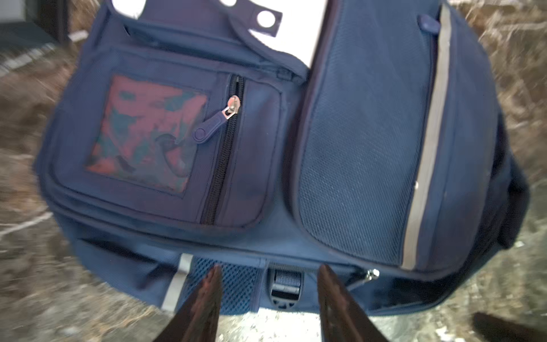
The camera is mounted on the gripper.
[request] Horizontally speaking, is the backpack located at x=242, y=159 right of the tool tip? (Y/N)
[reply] N
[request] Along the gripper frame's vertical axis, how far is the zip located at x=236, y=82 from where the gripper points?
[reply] 7.4 cm up
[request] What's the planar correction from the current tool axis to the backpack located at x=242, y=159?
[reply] 2.1 cm left; 2.4 cm up
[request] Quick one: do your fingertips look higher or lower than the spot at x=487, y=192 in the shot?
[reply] lower
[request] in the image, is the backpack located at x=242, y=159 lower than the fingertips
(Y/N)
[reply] N
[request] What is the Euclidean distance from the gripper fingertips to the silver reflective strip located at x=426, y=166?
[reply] ~15.0 cm
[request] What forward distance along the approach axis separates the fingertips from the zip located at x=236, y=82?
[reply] ~10.7 cm
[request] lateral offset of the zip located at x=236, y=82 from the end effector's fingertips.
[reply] 2.7 cm left
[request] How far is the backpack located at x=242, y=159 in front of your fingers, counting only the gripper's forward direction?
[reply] ~7.6 cm
